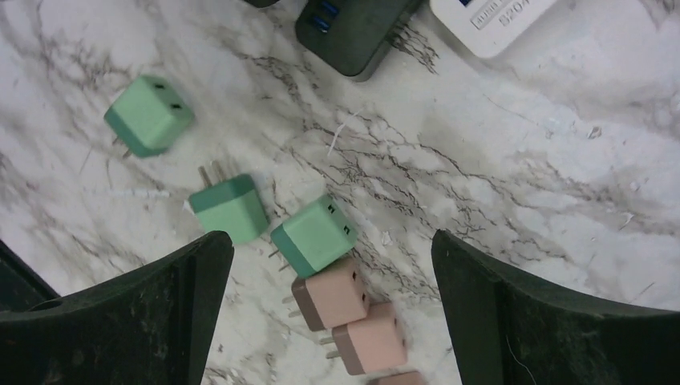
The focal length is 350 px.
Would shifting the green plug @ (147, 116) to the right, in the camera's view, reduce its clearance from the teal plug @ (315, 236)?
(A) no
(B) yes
B
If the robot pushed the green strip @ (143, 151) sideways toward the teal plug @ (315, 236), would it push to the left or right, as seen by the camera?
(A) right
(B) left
A
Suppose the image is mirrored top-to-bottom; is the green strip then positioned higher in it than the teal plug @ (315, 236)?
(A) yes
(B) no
B
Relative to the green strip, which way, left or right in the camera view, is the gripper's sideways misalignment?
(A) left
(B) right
B
